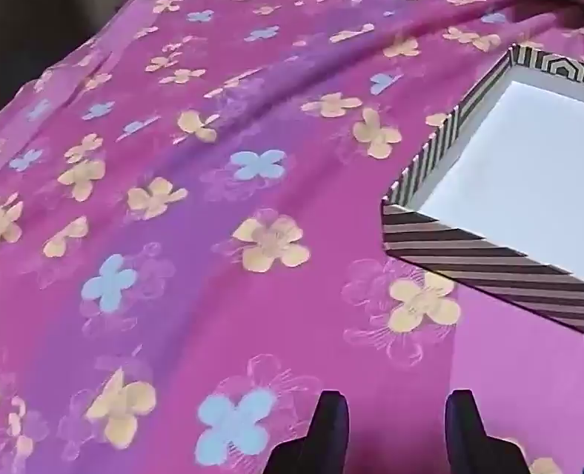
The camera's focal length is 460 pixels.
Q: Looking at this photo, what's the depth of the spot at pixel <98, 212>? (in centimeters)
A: Roughly 30 cm from the viewpoint.
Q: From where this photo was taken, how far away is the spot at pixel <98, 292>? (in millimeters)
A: About 261 mm from the camera.
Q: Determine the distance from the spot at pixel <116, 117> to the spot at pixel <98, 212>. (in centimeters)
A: 16 cm or so.
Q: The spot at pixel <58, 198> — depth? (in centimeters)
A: Approximately 32 cm.
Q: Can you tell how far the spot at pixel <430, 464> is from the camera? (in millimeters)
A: It's about 159 mm away.
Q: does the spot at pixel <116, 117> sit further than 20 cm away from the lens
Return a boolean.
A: true
